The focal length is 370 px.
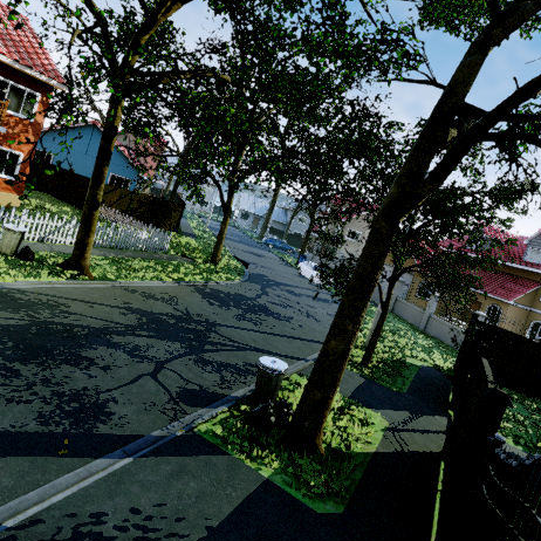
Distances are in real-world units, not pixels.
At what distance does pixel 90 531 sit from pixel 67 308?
6.79 m

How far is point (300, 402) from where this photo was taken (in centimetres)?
738

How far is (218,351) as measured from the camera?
418 inches

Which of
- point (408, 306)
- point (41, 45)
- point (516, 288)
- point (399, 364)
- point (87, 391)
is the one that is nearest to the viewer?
point (87, 391)

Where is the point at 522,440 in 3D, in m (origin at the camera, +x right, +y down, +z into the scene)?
(7.20, 4.81, 11.12)

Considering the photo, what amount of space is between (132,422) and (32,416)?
1.50 m

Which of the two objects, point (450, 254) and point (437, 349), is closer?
point (450, 254)

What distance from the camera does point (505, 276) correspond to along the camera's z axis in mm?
31137

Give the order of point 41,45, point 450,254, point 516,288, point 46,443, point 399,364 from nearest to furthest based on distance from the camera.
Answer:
point 46,443 → point 450,254 → point 399,364 → point 41,45 → point 516,288

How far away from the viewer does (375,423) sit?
9.33m

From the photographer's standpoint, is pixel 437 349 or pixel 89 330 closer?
pixel 89 330

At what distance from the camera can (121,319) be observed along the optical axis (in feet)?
34.7

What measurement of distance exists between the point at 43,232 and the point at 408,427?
51.3 feet

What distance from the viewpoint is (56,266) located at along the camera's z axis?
504 inches

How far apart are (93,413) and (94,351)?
2211 mm

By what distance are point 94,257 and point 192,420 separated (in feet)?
35.2

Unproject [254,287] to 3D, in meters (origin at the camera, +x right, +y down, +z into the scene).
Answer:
(-0.86, 0.88, 20.87)

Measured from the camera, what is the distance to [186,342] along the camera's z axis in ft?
34.5

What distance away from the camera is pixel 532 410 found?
14193 mm

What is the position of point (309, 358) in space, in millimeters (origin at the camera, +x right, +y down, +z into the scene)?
(1300, 2865, 12623)

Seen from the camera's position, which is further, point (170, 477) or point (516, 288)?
point (516, 288)

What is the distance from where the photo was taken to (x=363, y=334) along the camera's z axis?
18119 mm

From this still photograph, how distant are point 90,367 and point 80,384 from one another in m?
0.70
